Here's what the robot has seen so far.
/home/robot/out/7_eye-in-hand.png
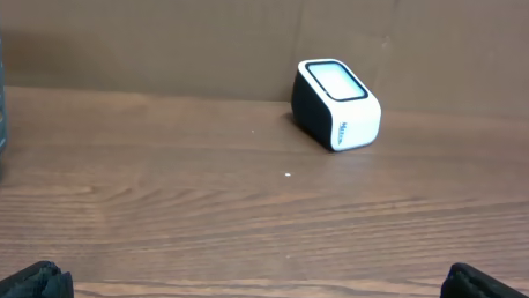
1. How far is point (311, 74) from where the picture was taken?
I'd estimate 0.525 meters.
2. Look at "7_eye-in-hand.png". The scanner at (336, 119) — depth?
About 0.490 meters from the camera.
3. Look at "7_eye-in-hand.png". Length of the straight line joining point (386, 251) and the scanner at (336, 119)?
Around 0.189 meters, point to point.
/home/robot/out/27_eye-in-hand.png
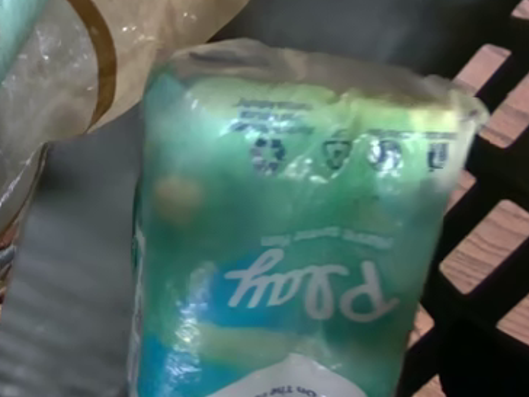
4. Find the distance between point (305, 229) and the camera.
I'd estimate 0.087 meters.
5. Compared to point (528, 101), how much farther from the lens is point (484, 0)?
It's 0.061 meters deeper.
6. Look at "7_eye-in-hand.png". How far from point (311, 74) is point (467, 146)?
Somewhere around 0.272 meters.
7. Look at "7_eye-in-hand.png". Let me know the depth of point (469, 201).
Looks like 0.454 meters.
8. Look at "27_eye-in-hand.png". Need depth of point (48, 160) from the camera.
Looks like 0.201 meters.
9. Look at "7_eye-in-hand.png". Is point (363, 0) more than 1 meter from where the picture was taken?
Nope.
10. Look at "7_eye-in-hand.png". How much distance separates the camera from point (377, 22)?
0.604 meters or so.
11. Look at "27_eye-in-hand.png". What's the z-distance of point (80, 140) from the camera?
Approximately 0.200 meters.
